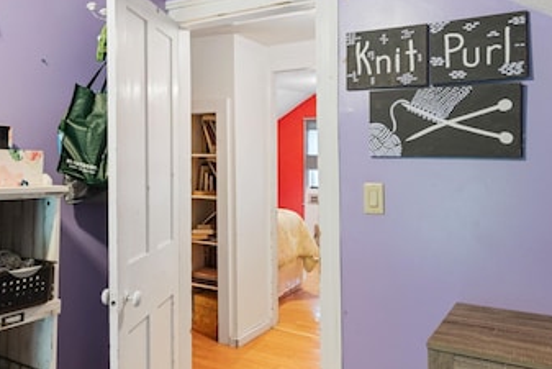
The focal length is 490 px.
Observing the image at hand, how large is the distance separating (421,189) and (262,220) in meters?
2.12

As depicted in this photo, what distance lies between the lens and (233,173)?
11.8ft

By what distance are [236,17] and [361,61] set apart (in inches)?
26.8

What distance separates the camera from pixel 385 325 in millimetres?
2057

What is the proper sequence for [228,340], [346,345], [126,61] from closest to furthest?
1. [126,61]
2. [346,345]
3. [228,340]

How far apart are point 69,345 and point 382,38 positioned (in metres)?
1.81

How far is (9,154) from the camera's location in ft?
4.57

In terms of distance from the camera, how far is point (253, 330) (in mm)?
3741

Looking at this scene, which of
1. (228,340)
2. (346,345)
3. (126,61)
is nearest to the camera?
(126,61)

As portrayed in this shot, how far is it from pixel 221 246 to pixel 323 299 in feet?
5.10

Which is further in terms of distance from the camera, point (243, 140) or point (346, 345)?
point (243, 140)

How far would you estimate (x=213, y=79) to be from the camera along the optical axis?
3658 mm

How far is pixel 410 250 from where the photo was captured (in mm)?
2017

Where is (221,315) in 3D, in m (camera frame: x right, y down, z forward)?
(-0.41, 0.96, 3.58)

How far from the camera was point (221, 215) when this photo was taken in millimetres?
3618

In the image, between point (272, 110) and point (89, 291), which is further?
point (272, 110)

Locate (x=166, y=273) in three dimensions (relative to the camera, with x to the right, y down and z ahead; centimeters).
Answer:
(-52, 41, 224)

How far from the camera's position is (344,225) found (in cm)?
211

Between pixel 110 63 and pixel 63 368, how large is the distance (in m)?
1.28

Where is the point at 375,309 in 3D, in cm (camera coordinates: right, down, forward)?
(40, 51, 207)

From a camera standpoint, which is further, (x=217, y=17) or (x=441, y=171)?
(x=217, y=17)

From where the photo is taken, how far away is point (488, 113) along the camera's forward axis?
1880 millimetres

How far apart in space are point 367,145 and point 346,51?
0.40 meters
